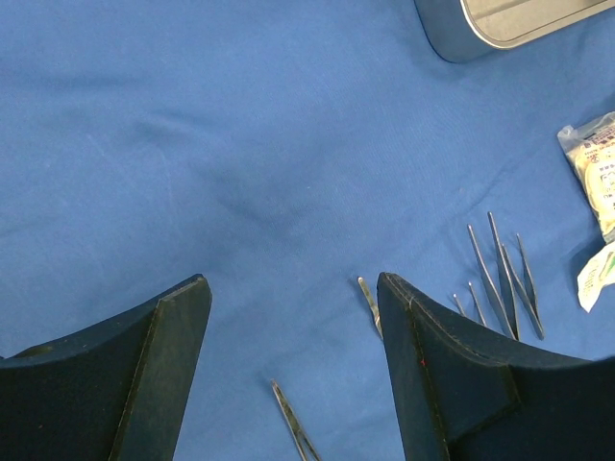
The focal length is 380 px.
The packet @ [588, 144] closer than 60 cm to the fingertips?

Yes.

